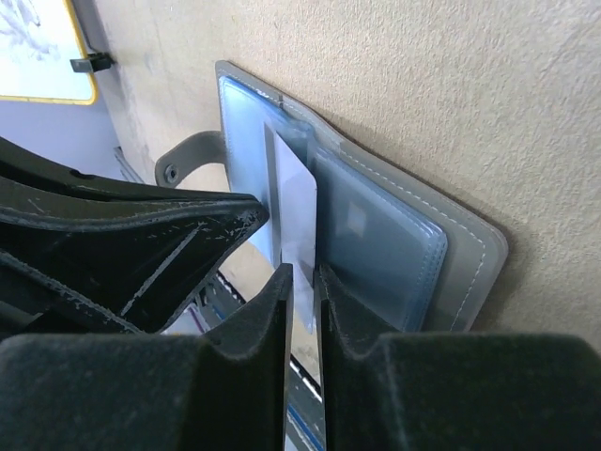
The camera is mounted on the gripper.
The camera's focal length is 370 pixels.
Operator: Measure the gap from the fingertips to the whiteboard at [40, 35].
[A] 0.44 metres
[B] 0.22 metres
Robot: A
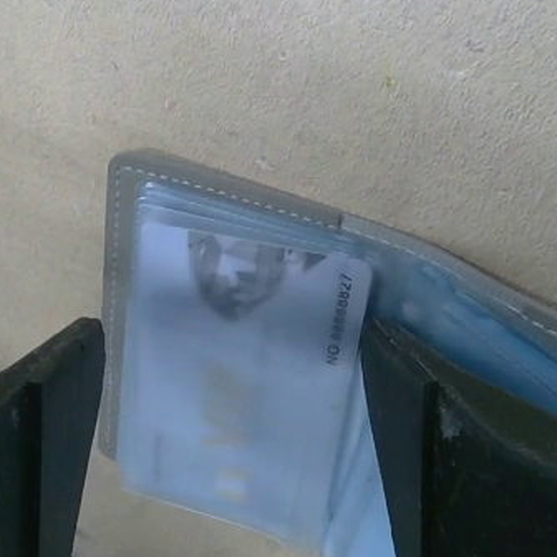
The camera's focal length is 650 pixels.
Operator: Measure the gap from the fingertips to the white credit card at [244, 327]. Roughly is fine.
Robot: 0.01 metres
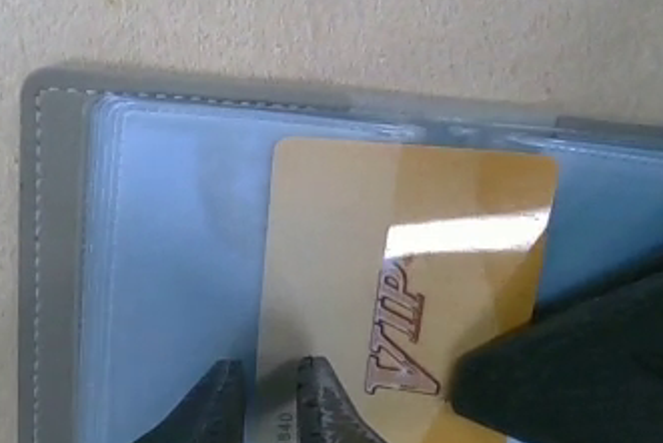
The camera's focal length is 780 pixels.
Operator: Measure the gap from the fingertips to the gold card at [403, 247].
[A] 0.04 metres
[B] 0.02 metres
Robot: A
